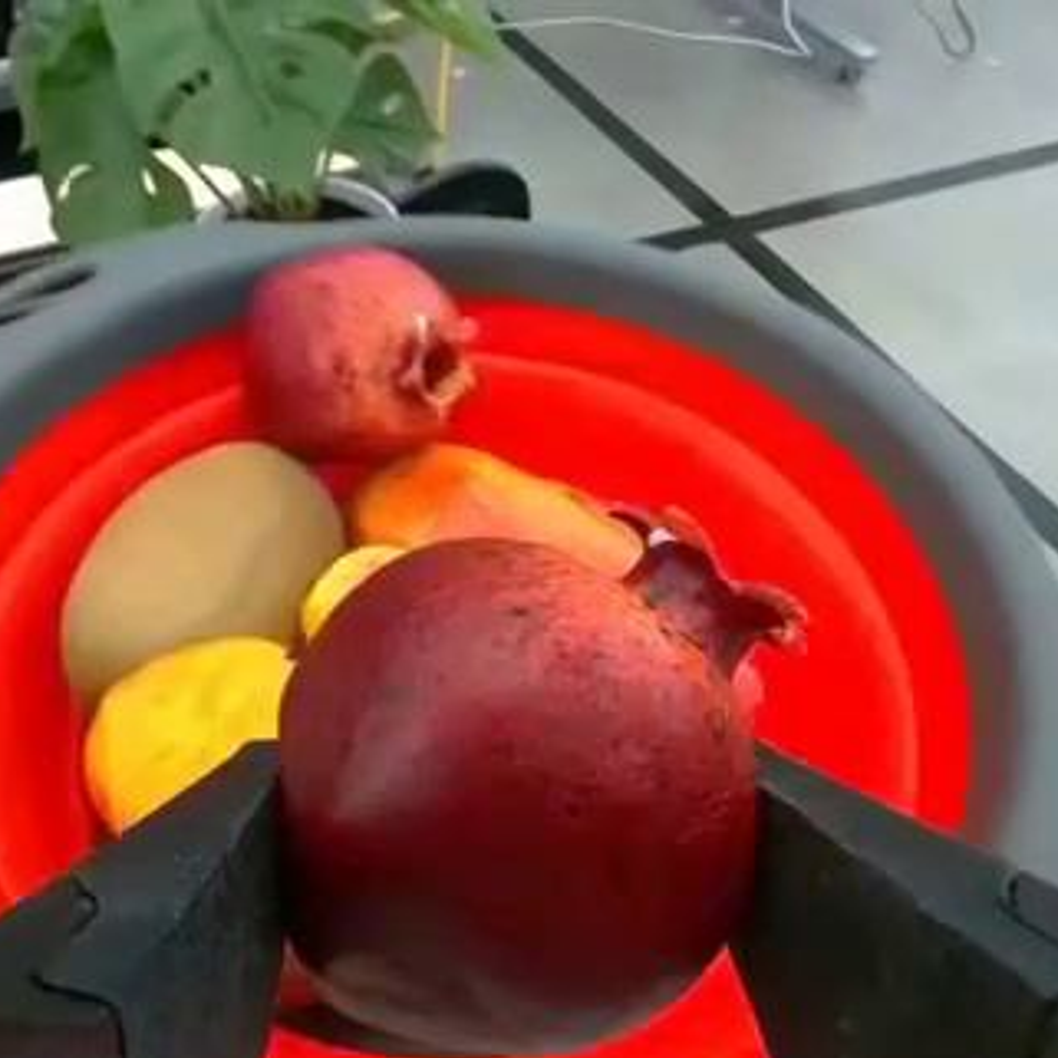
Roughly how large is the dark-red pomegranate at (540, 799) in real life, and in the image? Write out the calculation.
True size ≈ 4.3 cm
Edges: (540, 545), (540, 1049)
Size in pixels = 1049 − 545 = 504 px
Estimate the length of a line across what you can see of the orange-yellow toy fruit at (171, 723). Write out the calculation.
True size ≈ 3.7 cm
Edges: (87, 776), (286, 653)
Size in pixels = √((286 − 87)² + (776 − 653)²) = 234 px
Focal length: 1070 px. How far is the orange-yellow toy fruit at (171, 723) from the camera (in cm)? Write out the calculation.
Depth = focal length × true size / size in pixels = 1070 × 3.7 / 234 = 16.9 cm
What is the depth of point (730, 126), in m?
2.503
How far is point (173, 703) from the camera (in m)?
0.169
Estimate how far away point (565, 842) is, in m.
0.082
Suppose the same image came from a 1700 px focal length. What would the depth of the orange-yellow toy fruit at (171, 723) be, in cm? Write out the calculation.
Depth = focal length × true size / size in pixels = 1700 × 3.7 / 234 = 26.9 cm
